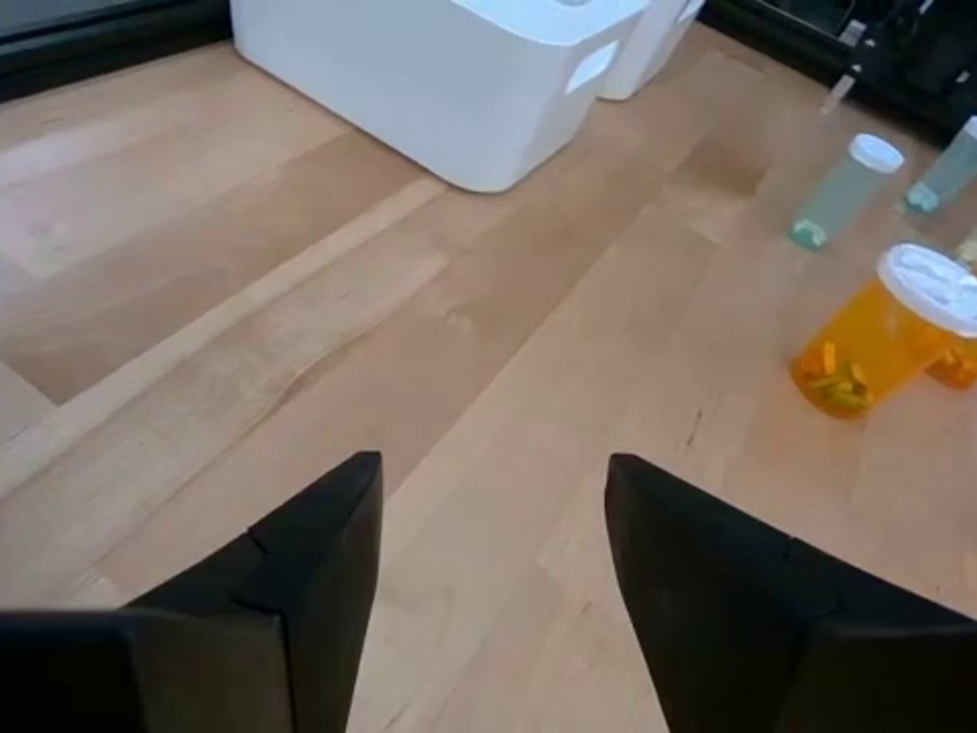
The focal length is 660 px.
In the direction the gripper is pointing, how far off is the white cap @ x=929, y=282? 5.9 in forward.
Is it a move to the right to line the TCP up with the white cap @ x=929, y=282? yep
